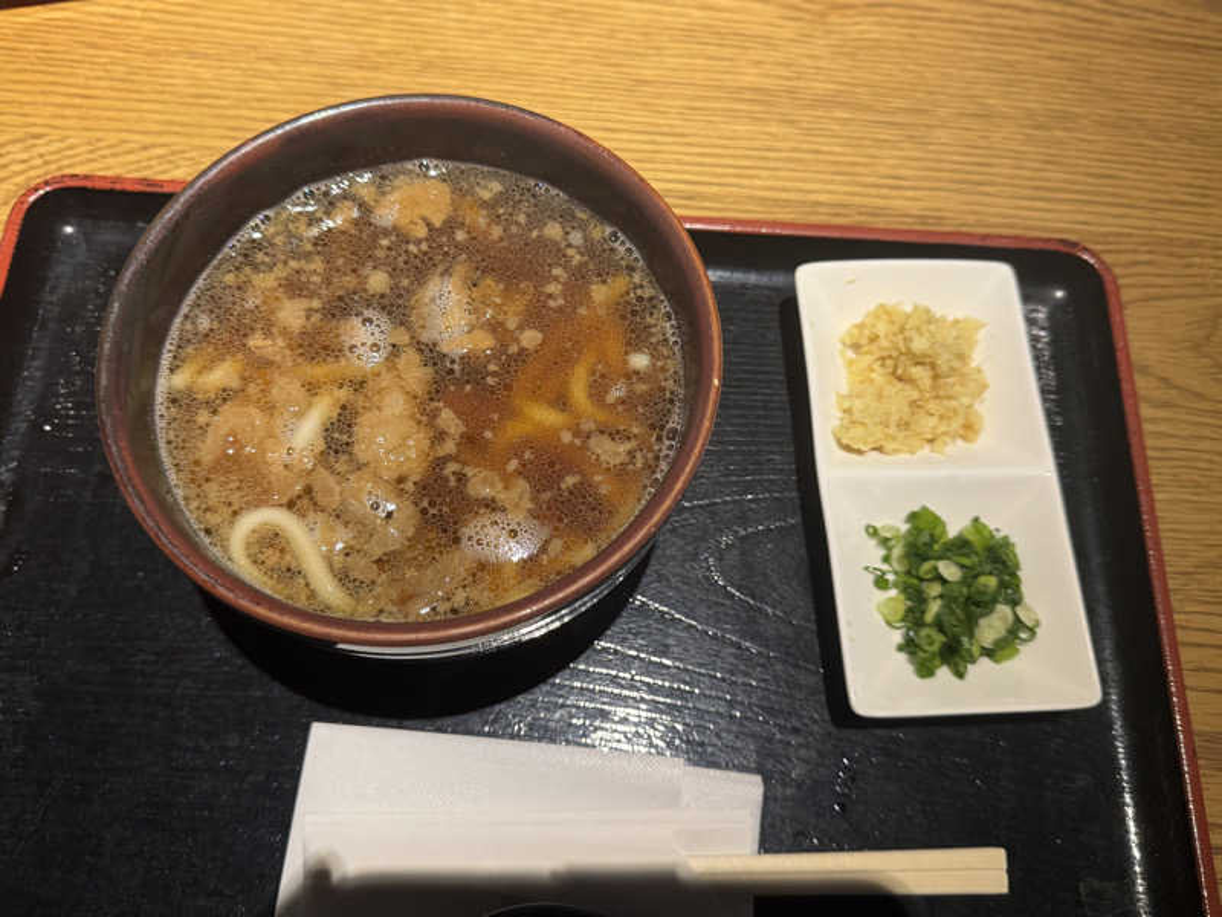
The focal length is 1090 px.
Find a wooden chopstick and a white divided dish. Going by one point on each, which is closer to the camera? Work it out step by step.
Wooden chopstick: pixel (859, 871), depth ≈ 31.0 cm
White divided dish: pixel (946, 489), depth ≈ 39.1 cm
Compare the depths: 31.0 < 39.1
Answer: wooden chopstick
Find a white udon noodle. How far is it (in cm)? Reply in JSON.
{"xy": [298, 549], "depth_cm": 29.9}
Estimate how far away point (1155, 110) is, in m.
0.44
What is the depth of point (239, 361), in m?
0.32
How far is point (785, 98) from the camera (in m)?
0.43
